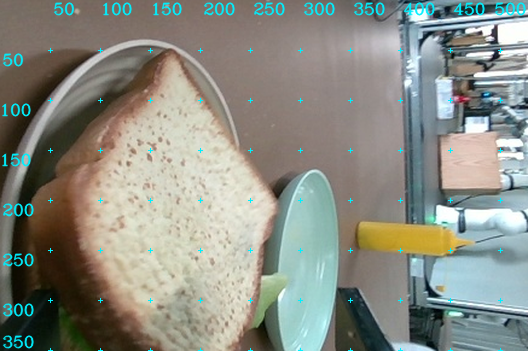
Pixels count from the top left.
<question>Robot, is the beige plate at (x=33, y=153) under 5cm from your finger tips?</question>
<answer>No.</answer>
